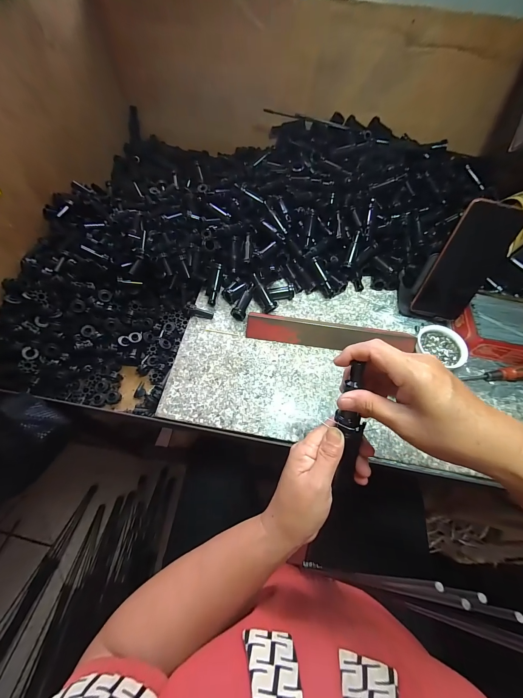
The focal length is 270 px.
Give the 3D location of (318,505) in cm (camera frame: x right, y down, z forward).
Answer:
(4.9, 13.5, 23.4)

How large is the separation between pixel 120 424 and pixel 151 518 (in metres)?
0.36

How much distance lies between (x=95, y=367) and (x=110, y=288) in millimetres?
129

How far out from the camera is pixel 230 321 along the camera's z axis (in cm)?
44.4

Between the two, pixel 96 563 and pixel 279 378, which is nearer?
pixel 279 378

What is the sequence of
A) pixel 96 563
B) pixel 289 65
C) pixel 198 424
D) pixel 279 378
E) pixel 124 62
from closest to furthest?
pixel 198 424
pixel 279 378
pixel 289 65
pixel 124 62
pixel 96 563

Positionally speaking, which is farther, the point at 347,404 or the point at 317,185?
the point at 317,185

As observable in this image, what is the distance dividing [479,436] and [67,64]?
73.3 cm

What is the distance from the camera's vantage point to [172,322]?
0.45 metres

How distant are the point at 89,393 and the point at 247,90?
24.95 inches

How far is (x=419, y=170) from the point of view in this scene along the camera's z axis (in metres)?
0.52

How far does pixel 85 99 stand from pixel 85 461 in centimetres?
111.5

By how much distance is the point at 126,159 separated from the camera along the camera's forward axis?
0.60 metres

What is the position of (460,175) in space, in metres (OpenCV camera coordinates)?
(0.392, -0.341, 0.533)

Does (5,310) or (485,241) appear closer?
(5,310)

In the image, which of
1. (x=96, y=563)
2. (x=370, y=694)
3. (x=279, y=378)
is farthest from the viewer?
(x=96, y=563)

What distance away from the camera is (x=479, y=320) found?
0.43 m

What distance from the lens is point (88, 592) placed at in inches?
34.72

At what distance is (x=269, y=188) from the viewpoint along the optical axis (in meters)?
0.50

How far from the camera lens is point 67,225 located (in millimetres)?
416

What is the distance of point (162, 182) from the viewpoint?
50.3 centimetres

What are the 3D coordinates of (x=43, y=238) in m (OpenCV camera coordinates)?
(-0.343, -0.174, 0.426)

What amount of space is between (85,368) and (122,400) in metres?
0.07
